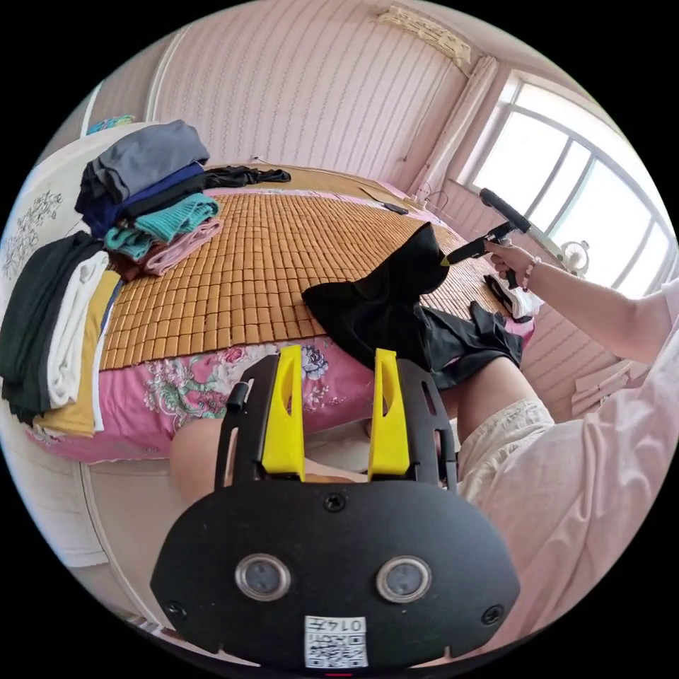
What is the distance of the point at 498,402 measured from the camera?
0.44 m

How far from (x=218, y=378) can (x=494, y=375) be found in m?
0.75

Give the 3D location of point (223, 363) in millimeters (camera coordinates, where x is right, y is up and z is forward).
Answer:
(-255, -34, 381)

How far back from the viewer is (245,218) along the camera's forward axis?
741 millimetres

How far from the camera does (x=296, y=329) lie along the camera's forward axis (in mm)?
478

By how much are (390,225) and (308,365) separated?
110.8 centimetres

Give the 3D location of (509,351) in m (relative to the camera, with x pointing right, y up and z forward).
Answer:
(0.634, -0.016, 0.601)

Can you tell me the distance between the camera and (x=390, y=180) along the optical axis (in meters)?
2.23

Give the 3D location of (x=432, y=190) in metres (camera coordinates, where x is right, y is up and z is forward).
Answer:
(1.295, 2.253, 2.176)

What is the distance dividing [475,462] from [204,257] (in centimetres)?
94.5

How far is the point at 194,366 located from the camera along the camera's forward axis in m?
0.36

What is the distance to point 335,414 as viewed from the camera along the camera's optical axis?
1.580ft

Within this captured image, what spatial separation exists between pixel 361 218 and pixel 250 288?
2.855 feet

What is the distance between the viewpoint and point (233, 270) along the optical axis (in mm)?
532

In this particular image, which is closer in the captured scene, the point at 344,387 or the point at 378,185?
the point at 344,387

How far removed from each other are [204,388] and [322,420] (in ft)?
0.94

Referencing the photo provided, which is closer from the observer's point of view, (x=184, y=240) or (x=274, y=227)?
(x=184, y=240)

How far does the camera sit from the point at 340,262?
0.69m

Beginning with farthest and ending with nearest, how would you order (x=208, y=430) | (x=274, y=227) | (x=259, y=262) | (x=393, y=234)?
(x=393, y=234), (x=274, y=227), (x=259, y=262), (x=208, y=430)

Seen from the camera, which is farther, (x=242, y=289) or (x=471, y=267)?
(x=471, y=267)

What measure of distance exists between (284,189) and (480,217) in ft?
7.69

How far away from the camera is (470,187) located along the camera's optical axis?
188.3 cm

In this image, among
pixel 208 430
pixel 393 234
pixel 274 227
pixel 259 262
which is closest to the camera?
pixel 208 430
